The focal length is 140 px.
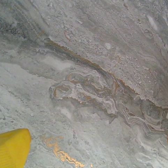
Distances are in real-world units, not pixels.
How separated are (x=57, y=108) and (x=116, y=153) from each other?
0.375 ft

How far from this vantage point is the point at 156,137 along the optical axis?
0.763 ft

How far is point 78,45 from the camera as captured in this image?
19.2cm

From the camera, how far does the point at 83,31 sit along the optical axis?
7.71 inches

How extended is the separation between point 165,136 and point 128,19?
222mm

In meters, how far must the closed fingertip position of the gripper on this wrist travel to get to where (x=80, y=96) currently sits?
0.099

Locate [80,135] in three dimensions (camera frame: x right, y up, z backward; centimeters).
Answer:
(-0.5, -6.9, -18.5)

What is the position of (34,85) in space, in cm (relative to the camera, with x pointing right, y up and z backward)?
(-5.8, -0.2, -16.9)

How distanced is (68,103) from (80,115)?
0.080ft

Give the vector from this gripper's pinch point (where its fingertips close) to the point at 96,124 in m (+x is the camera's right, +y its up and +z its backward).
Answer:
(0.008, -0.023, -0.102)

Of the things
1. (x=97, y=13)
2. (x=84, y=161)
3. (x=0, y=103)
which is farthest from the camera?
(x=97, y=13)

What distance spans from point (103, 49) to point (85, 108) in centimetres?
9.1

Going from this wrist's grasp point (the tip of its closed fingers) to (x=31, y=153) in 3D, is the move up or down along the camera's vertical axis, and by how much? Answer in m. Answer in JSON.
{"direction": "down", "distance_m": 0.045}

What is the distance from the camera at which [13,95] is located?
0.161 metres

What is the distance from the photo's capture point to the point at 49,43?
17.8cm

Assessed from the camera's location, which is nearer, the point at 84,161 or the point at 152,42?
the point at 84,161

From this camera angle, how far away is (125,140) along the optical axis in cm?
21.0

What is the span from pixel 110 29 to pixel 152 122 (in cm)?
17.3

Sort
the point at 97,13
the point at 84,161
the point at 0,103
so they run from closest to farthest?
the point at 0,103 < the point at 84,161 < the point at 97,13

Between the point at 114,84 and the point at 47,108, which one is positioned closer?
the point at 47,108

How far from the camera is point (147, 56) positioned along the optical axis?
0.774 feet

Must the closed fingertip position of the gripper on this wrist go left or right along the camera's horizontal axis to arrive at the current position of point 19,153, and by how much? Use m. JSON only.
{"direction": "left", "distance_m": 0.049}

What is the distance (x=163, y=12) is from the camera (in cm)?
25.9

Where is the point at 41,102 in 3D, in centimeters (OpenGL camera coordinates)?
(-5.1, -2.3, -17.1)

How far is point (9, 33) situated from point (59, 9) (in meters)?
0.070

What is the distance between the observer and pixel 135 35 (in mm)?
230
